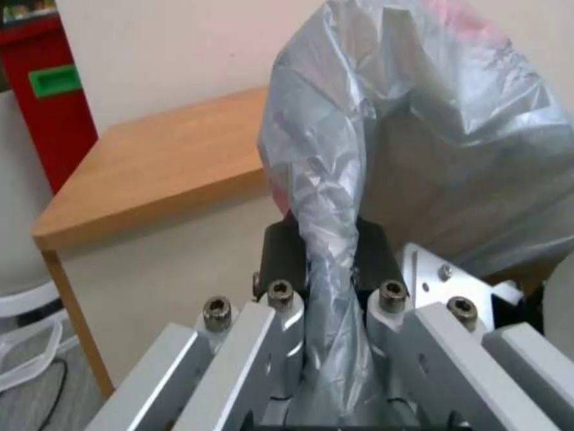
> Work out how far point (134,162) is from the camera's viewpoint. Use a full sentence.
The distance between the camera and point (134,162) comes out to 15.1 inches.
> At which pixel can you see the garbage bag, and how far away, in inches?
(432,120), 4.6 inches
